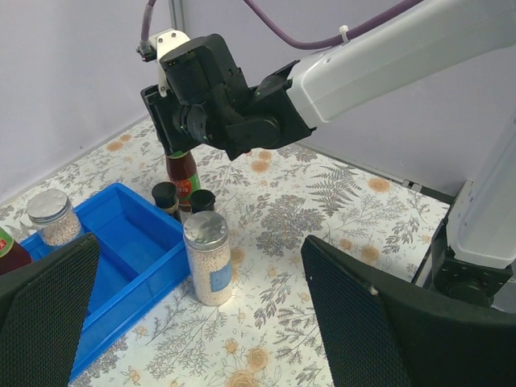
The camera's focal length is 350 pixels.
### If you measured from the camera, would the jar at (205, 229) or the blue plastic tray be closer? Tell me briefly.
Looks like the jar.

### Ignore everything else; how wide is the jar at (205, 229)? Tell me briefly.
About 5.6 centimeters across.

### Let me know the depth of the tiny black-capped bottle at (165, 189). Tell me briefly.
56.4 centimeters or so.

